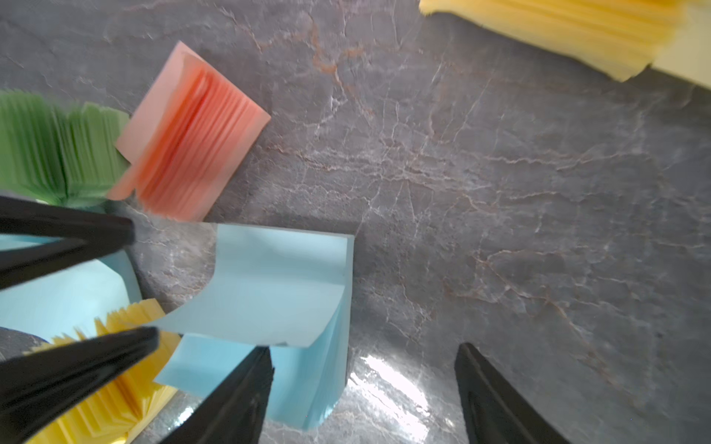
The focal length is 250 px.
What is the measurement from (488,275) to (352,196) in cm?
7.9

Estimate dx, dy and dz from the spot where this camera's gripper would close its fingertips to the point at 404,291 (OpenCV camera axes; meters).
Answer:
(0.022, -0.014, 0.036)

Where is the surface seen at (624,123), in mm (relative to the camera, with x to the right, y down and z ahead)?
(121, -40, 114)

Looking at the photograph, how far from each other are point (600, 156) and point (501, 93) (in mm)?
53

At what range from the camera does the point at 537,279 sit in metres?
0.118

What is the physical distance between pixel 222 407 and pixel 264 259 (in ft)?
0.282

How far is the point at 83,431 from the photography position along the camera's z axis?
4.78 inches

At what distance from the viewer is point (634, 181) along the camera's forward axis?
112 millimetres

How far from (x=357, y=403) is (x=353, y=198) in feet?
0.335

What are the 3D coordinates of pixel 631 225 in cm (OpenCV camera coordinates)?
(12.0, 0.4, 11.1)

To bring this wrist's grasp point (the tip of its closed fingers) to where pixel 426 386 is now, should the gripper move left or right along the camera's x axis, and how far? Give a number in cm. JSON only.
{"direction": "right", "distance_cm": 3.1}

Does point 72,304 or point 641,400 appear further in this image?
point 72,304

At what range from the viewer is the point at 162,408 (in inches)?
6.25

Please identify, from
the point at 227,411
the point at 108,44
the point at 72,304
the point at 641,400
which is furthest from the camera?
the point at 108,44

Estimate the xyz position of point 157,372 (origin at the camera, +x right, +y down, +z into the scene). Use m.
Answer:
(-0.115, 0.082, 0.140)

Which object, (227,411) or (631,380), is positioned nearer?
(227,411)

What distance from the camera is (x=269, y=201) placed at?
0.153m

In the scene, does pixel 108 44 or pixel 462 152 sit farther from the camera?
pixel 108 44

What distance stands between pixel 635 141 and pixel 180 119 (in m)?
0.214

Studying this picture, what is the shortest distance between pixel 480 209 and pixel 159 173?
6.48 inches

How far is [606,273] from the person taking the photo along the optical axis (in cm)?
11.2

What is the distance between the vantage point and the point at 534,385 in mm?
115

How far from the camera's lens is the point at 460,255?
0.414ft

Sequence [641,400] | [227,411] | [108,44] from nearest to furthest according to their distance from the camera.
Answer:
[227,411] < [641,400] < [108,44]

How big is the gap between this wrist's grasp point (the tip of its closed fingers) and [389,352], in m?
0.041

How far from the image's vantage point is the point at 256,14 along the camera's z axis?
16.6 centimetres

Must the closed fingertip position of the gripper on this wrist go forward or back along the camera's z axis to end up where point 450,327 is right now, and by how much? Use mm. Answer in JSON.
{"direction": "forward", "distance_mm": 29}
